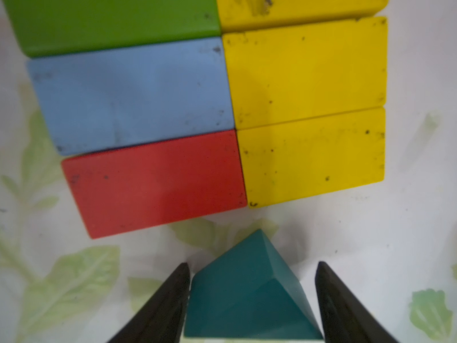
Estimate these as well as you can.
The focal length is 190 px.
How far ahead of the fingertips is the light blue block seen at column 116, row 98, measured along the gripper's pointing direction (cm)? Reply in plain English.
The remaining forward travel before the fingers are even with the light blue block seen at column 116, row 98 is 0.5 cm.
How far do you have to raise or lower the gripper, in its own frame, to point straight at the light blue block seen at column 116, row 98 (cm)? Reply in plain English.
In the gripper frame, the vertical correction needed to align with the light blue block seen at column 116, row 98 is 7.8 cm up.
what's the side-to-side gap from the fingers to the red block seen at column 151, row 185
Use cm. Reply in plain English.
For the fingers to line up with the red block seen at column 151, row 185, the hand should shift 3.9 cm to the left.
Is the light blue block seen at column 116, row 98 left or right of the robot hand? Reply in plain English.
To reach the light blue block seen at column 116, row 98, the hand has to go left.
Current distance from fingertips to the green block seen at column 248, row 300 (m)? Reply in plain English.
The green block seen at column 248, row 300 is located 0.024 m from the end effector's fingertips.
